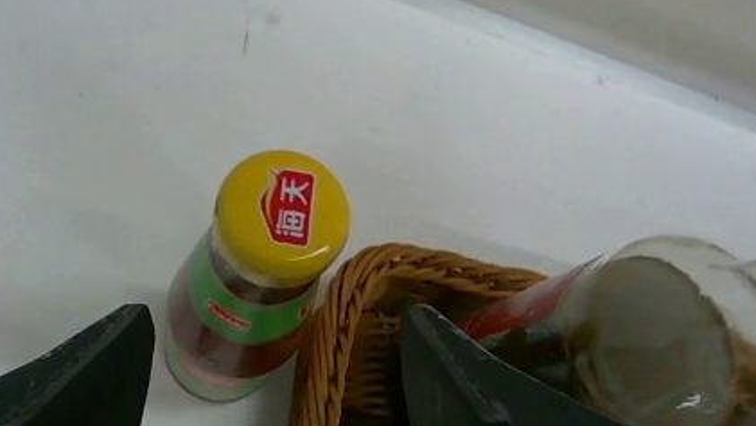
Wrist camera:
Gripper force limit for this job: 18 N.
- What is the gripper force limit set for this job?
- The gripper force limit is 18 N.
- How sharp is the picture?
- Slightly soft and grainy
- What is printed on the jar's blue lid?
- The lid is actually yellow, and it has a red logo with white Chinese characters on it.
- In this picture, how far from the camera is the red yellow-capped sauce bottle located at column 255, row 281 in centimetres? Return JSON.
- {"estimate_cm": 17.2}
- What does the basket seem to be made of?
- It seems to be woven from brown wicker or a similar material.
